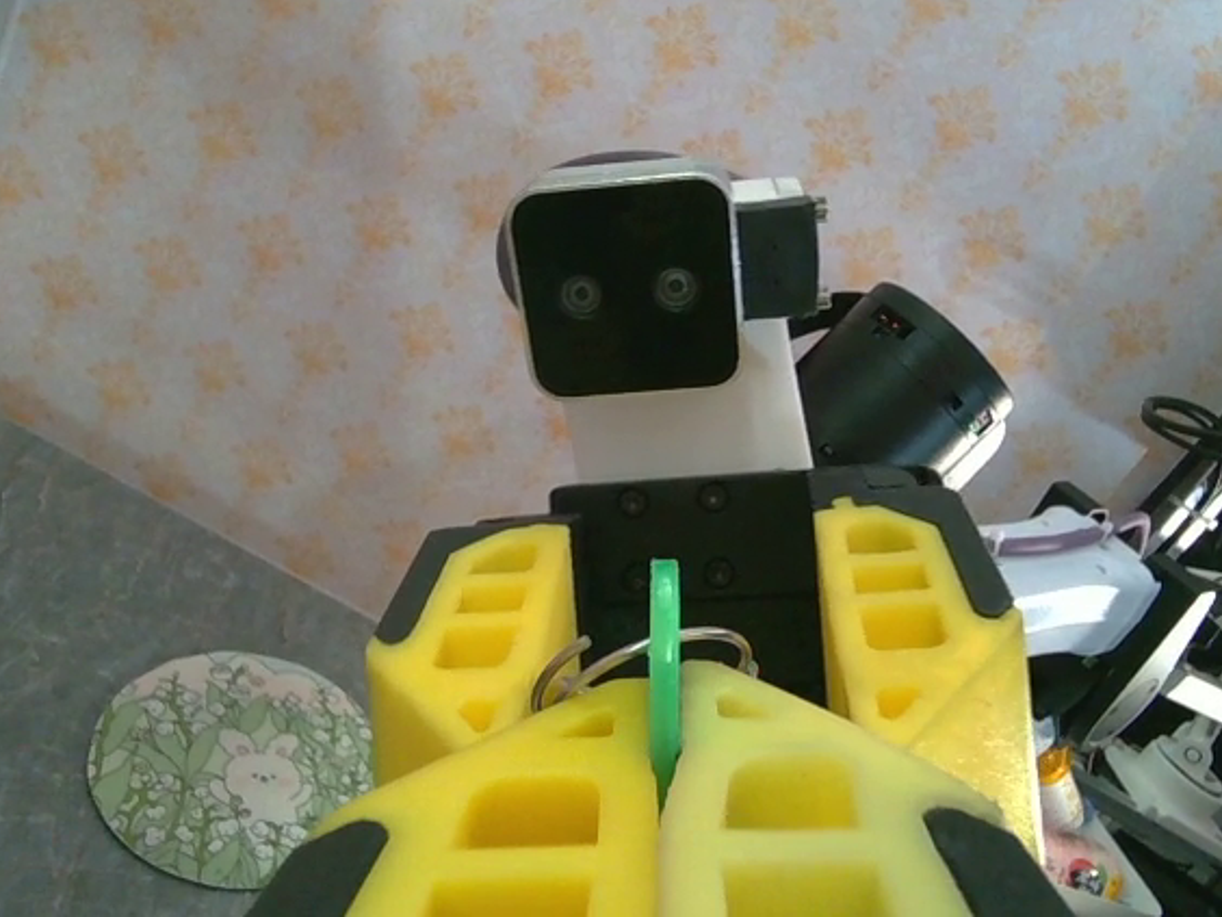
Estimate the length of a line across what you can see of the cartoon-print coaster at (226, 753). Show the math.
Physical span ≈ 16.8 cm
Opposite edges: (128, 846), (315, 675)
Span in the image = √((315 − 128)² + (846 − 675)²) = 253 px
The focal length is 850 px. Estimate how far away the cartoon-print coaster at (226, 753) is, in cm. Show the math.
Depth = focal length × physical span ÷ span in the image = 850 × 16.8 ÷ 253 = 56.4 cm
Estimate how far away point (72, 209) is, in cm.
70.5
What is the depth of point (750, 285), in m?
0.165
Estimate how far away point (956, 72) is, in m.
0.636
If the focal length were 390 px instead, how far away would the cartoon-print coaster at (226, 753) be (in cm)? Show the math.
Depth = focal length × physical span ÷ span in the image = 390 × 16.8 ÷ 253 = 25.9 cm
